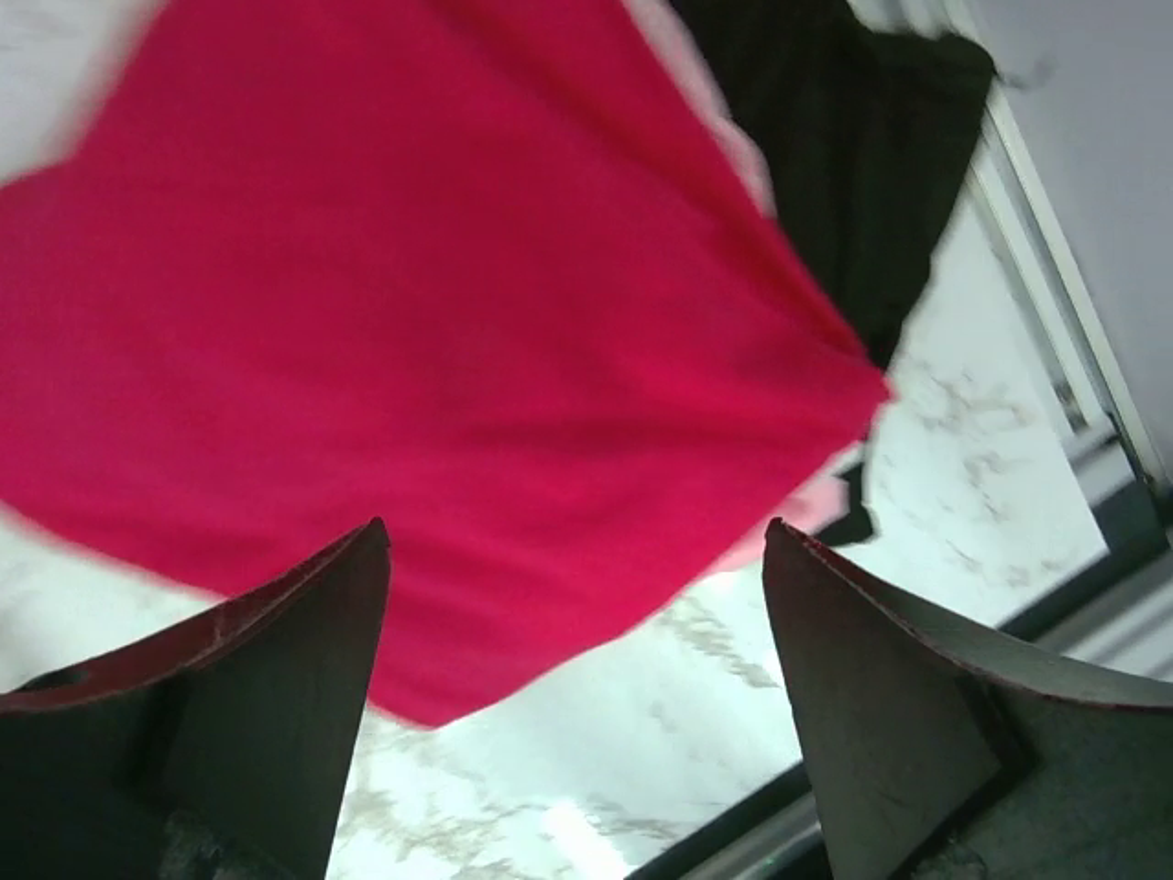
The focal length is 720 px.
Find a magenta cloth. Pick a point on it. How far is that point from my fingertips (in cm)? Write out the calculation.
Where the fingertips would meet: pixel (573, 542), depth ≈ 14.9 cm
Magenta cloth: pixel (422, 264), depth ≈ 21.3 cm
Ahead = object depth − fingertip depth = 21.3 − 14.9 = 6.4 cm
Right of the fingertips ≈ -4.6 cm
Down from the fingertips ≈ -7.3 cm
Total distance = √(ahead² + right² + down²) = √(6.4² + (-4.6)² + (-7.3)²) = 10.7 cm
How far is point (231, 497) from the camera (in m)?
0.22
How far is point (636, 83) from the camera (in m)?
0.20
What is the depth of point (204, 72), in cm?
20.7
